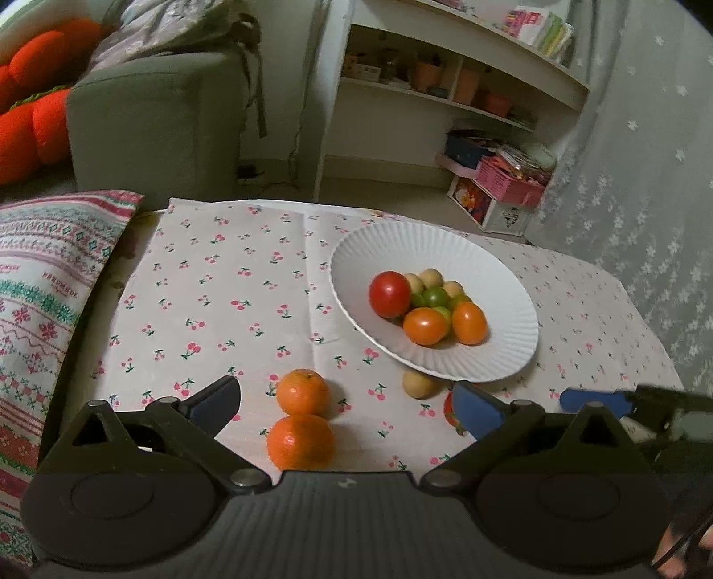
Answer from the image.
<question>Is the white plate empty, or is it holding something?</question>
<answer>It is holding small round produce.</answer>
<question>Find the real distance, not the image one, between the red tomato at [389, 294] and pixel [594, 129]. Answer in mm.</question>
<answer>1096</answer>
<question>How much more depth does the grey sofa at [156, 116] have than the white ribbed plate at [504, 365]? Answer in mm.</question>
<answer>43</answer>
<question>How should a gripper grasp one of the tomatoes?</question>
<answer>Gently, to avoid bruising it.</answer>
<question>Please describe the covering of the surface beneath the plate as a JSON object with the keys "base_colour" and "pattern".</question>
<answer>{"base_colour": "white", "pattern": "small red cherries"}</answer>
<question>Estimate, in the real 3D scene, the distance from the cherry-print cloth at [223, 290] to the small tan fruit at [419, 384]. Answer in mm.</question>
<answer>199</answer>
